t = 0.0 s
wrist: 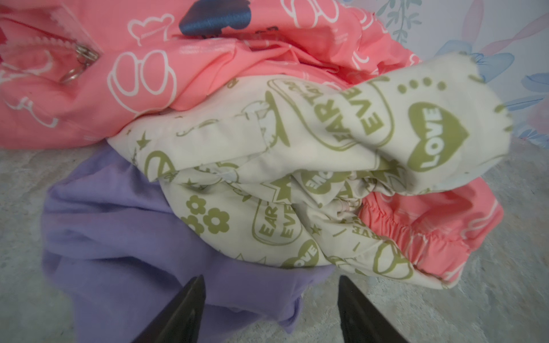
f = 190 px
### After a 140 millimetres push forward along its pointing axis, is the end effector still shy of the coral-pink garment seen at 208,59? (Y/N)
N.

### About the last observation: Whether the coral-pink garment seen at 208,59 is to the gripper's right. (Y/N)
N.

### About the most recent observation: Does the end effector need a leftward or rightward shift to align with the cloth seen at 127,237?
Left.

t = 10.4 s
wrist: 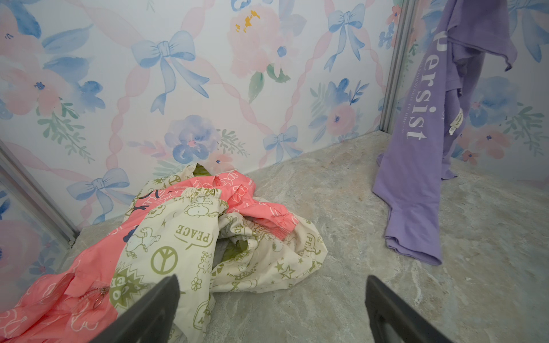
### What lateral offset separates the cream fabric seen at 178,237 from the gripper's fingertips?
125 millimetres to the left.

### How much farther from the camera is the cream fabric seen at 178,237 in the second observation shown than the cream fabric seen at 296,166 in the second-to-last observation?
178 millimetres.

